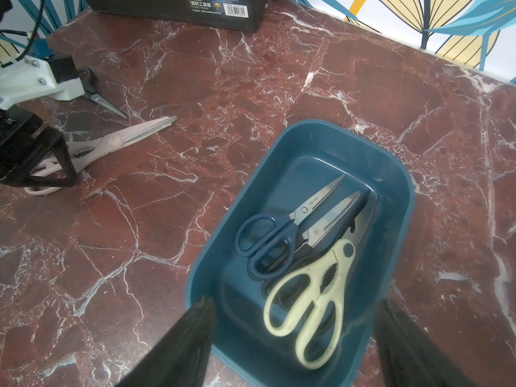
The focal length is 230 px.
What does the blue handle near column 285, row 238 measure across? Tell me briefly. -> About 1.3in.
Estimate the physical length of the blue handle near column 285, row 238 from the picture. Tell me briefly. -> 2.3in, roughly.
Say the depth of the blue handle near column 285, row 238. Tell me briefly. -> Estimated at 10.4in.
